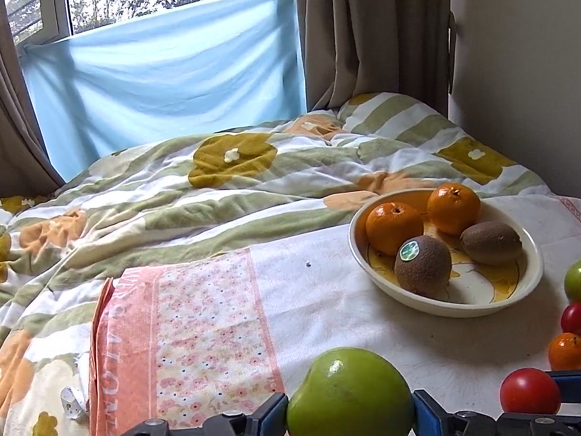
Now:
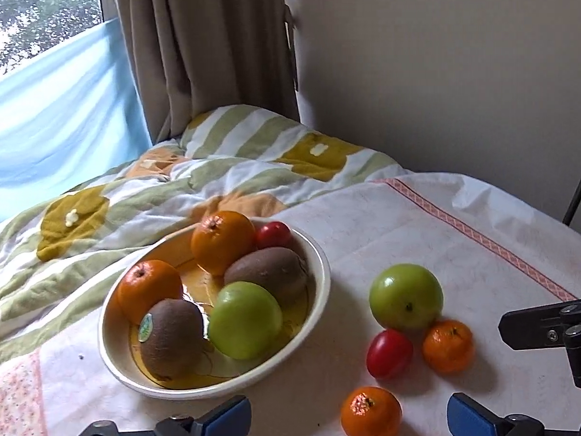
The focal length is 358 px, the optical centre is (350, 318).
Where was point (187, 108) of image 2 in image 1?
[350, 85]
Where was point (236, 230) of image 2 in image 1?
[472, 201]
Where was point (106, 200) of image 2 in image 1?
[272, 147]
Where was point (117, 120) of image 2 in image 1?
[275, 79]
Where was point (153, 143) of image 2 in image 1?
[309, 109]
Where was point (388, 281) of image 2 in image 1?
[580, 269]
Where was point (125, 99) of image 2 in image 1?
[285, 62]
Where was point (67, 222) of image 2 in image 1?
[226, 158]
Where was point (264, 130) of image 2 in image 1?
[426, 124]
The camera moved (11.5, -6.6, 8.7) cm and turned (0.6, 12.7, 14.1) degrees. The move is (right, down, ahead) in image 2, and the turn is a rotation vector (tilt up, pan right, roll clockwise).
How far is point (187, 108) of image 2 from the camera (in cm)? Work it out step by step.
Match in image 1: (350, 85)
Lens distortion: too large to triangulate
Depth by eye ~ 97.4 cm
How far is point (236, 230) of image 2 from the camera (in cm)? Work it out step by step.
Match in image 1: (472, 201)
Lens distortion: too large to triangulate
Depth by eye ~ 29.0 cm
